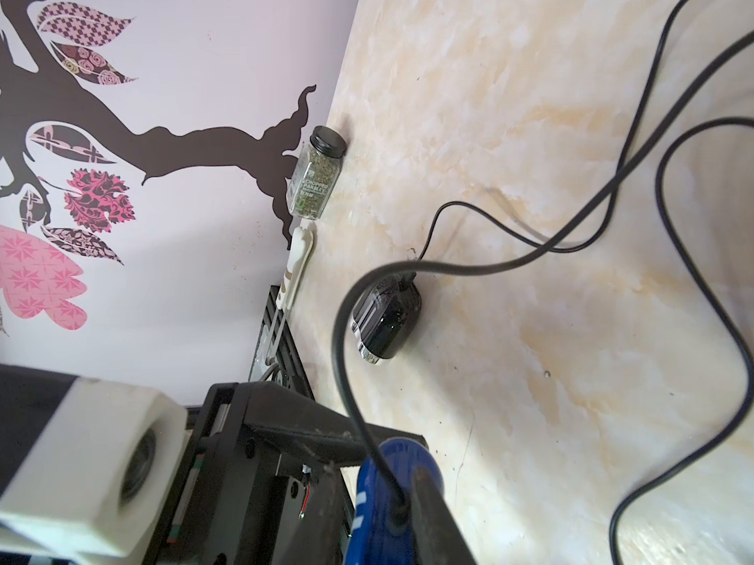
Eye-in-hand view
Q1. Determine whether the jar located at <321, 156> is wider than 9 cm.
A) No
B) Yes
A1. A)

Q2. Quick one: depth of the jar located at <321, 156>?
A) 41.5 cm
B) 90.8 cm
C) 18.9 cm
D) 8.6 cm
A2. A)

